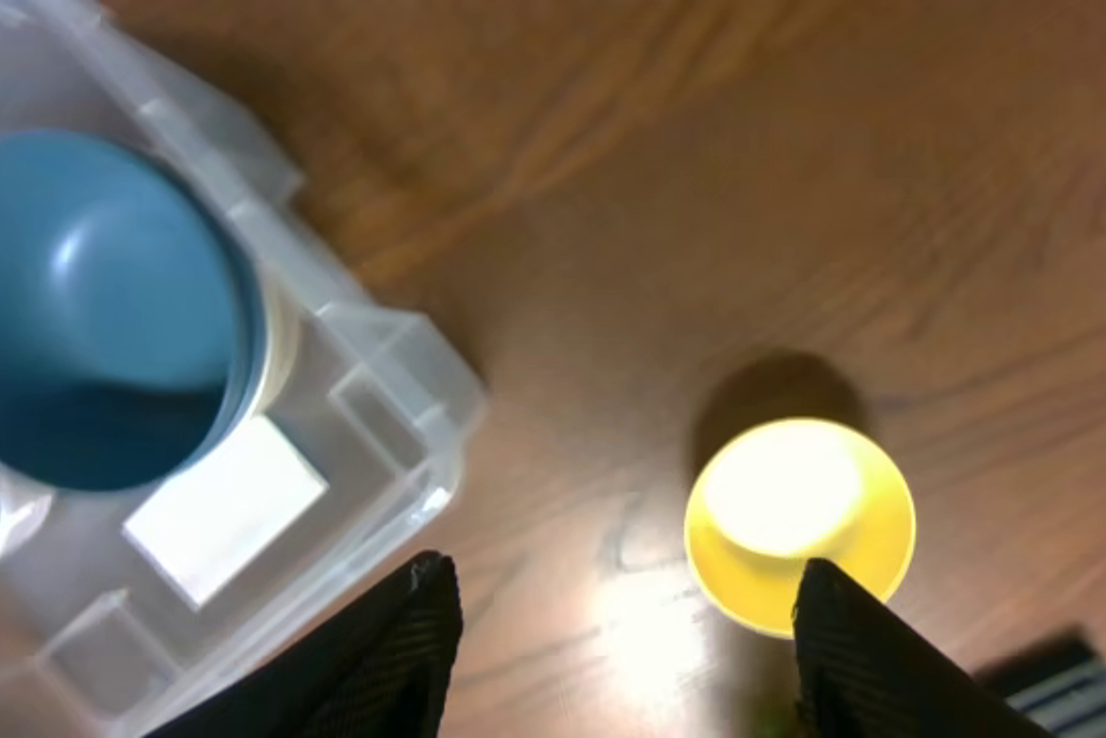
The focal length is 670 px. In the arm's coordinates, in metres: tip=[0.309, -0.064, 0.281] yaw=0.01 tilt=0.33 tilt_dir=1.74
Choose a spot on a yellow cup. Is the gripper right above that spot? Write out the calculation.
Yellow cup: pixel (799, 499)
Where the gripper would land: (648, 374)
Gap right in the image ≈ 0.089 m
Gap up in the image ≈ -0.073 m
Image right, in the arm's axes = (cos(yaw), sin(yaw)) = (cos(0.01), sin(0.01)) = (1.000, 0.010)
Image up, in the arm's axes = (-sin(yaw), cos(yaw)) = (-0.010, 1.000)
Move = gap right × image right + gap up × image up = 0.089 × (1.000, 0.010) + (-0.073) × (-0.010, 1.000) = (0.090, -0.072) m
Goal = tip + move = (0.309, -0.064) + (0.090, -0.072) = (0.399, -0.136) m
Length of the move = √(0.090² + (-0.072)²) = 0.115 m
Lined up (within 0.02 m)? 0.115 ≥ 0.02, so no
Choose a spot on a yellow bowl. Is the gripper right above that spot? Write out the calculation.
Yellow bowl: pixel (750, 581)
Where the gripper would land: (648, 374)
Gap right in the image ≈ 0.060 m
Gap up in the image ≈ -0.118 m
Image right, in the arm's axes = (cos(yaw), sin(yaw)) = (cos(0.01), sin(0.01)) = (1.000, 0.010)
Image up, in the arm's axes = (-sin(yaw), cos(yaw)) = (-0.010, 1.000)
Move = gap right × image right + gap up × image up = 0.060 × (1.000, 0.010) + (-0.118) × (-0.010, 1.000) = (0.061, -0.117) m
Goal = tip + move = (0.309, -0.064) + (0.061, -0.117) = (0.370, -0.181) m
Length of the move = √(0.061² + (-0.117)²) = 0.132 m
Lined up (within 0.02 m)? 0.132 ≥ 0.02, so no
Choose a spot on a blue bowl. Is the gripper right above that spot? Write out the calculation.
Blue bowl: pixel (117, 320)
Where the gripper would land: (648, 374)
Gap right in the image ≈ -0.289 m
Gap up in the image ≈ 0.031 m
Image right, in the arm's axes = (cos(yaw), sin(yaw)) = (cos(0.01), sin(0.01)) = (1.000, 0.010)
Image up, in the arm's axes = (-sin(yaw), cos(yaw)) = (-0.010, 1.000)
Move = gap right × image right + gap up × image up = -0.289 × (1.000, 0.010) + 0.031 × (-0.010, 1.000) = (-0.289, 0.028) m
Goal = tip + move = (0.309, -0.064) + (-0.289, 0.028) = (0.020, -0.036) m
Length of the move = √((-0.289)² + 0.028²) = 0.290 m
Lined up (within 0.02 m)? 0.290 ≥ 0.02, so no
